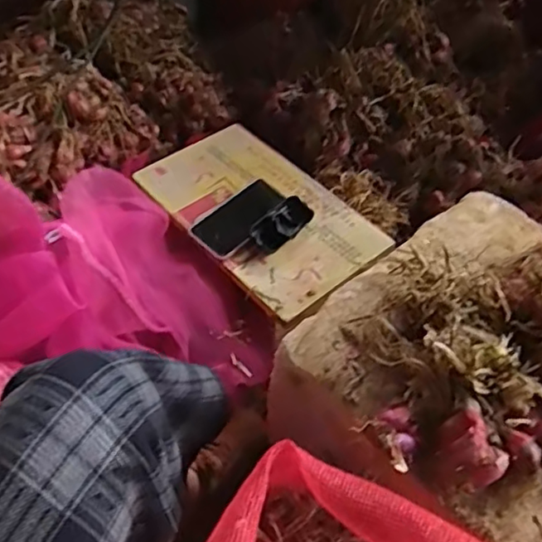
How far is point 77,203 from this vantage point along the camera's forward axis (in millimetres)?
868

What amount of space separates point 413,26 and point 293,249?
60.0cm

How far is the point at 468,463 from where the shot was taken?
526 mm

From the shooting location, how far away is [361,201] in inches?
38.96

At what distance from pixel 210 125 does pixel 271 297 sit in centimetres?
46.3

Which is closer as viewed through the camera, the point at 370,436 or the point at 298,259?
the point at 370,436

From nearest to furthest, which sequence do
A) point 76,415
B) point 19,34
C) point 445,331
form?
point 76,415 → point 445,331 → point 19,34

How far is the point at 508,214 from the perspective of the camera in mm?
795

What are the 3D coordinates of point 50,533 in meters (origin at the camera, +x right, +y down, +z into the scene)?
(-0.136, 0.161, 0.365)

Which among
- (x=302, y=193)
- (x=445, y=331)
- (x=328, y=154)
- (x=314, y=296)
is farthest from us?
(x=328, y=154)

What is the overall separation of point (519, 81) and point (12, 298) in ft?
3.991

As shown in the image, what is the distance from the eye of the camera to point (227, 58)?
1363mm

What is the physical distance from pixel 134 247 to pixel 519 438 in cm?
57.2

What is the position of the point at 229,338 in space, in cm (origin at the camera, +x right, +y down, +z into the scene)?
(-5.8, 9.5, 83.7)

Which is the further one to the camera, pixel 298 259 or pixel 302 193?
pixel 302 193

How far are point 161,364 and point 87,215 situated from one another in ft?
1.378

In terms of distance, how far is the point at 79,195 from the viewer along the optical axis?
0.878 meters

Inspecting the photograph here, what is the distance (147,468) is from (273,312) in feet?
1.458

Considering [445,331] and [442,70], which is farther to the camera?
[442,70]

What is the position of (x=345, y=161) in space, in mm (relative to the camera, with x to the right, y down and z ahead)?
(139, -205, 1119)

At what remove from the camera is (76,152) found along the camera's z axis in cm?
101.2

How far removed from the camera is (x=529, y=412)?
553mm

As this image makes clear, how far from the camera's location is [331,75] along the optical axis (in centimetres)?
114.6
